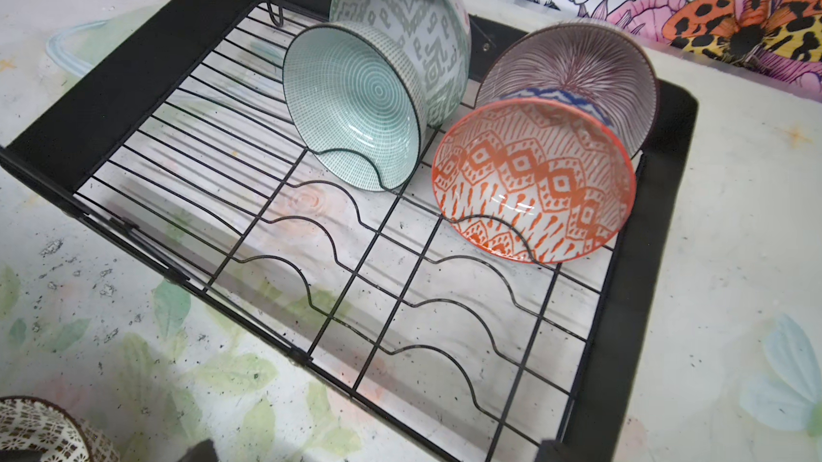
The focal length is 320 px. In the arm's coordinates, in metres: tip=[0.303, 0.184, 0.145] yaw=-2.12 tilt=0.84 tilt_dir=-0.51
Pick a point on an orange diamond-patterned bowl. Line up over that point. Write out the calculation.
Orange diamond-patterned bowl: at (535, 183)
Where the gripper would land: (382, 432)
Offset right in the picture ≈ 0.116 m
Offset up in the picture ≈ 0.160 m
Picture right, in the arm's axes = (cos(yaw), sin(yaw)) = (cos(-2.12), sin(-2.12)) = (-0.522, -0.853)
Picture up, in the arm's axes = (-sin(yaw), cos(yaw)) = (0.853, -0.522)
Move = offset right * picture right + offset up * picture up = 0.116 * (-0.522, -0.853) + 0.160 * (0.853, -0.522) = (0.076, -0.182) m
Goal = tip + move = (0.303, 0.184) + (0.076, -0.182) = (0.379, 0.002) m
Distance to move = sqrt(0.076^2 + (-0.182)^2) = 0.197 m
Already lined up (within 0.02 m)? 0.197 >= 0.02, so no
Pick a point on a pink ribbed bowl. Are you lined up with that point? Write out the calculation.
Pink ribbed bowl: at (574, 58)
Where the gripper would land: (382, 432)
Offset right in the picture ≈ 0.141 m
Offset up in the picture ≈ 0.233 m
Picture right, in the arm's axes = (cos(yaw), sin(yaw)) = (cos(-2.12), sin(-2.12)) = (-0.522, -0.853)
Picture up, in the arm's axes = (-sin(yaw), cos(yaw)) = (0.853, -0.522)
Move = offset right * picture right + offset up * picture up = 0.141 * (-0.522, -0.853) + 0.233 * (0.853, -0.522) = (0.125, -0.242) m
Goal = tip + move = (0.303, 0.184) + (0.125, -0.242) = (0.428, -0.058) m
Distance to move = sqrt(0.125^2 + (-0.242)^2) = 0.272 m
Lined up (within 0.02 m)? 0.272 >= 0.02, so no
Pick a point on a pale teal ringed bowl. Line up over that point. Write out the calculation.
Pale teal ringed bowl: at (354, 113)
Where the gripper would land: (382, 432)
Offset right in the picture ≈ -0.020 m
Offset up in the picture ≈ 0.224 m
Picture right, in the arm's axes = (cos(yaw), sin(yaw)) = (cos(-2.12), sin(-2.12)) = (-0.522, -0.853)
Picture up, in the arm's axes = (-sin(yaw), cos(yaw)) = (0.853, -0.522)
Move = offset right * picture right + offset up * picture up = -0.020 * (-0.522, -0.853) + 0.224 * (0.853, -0.522) = (0.202, -0.100) m
Goal = tip + move = (0.303, 0.184) + (0.202, -0.100) = (0.505, 0.084) m
Distance to move = sqrt(0.202^2 + (-0.100)^2) = 0.225 m
Already lined up (within 0.02 m)? 0.225 >= 0.02, so no
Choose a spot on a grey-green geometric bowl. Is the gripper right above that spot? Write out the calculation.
Grey-green geometric bowl: at (429, 22)
Where the gripper would land: (382, 432)
Offset right in the picture ≈ 0.042 m
Offset up in the picture ≈ 0.285 m
Picture right, in the arm's axes = (cos(yaw), sin(yaw)) = (cos(-2.12), sin(-2.12)) = (-0.522, -0.853)
Picture up, in the arm's axes = (-sin(yaw), cos(yaw)) = (0.853, -0.522)
Move = offset right * picture right + offset up * picture up = 0.042 * (-0.522, -0.853) + 0.285 * (0.853, -0.522) = (0.221, -0.185) m
Goal = tip + move = (0.303, 0.184) + (0.221, -0.185) = (0.524, -0.001) m
Distance to move = sqrt(0.221^2 + (-0.185)^2) = 0.288 m
Lined up (within 0.02 m)? 0.288 >= 0.02, so no
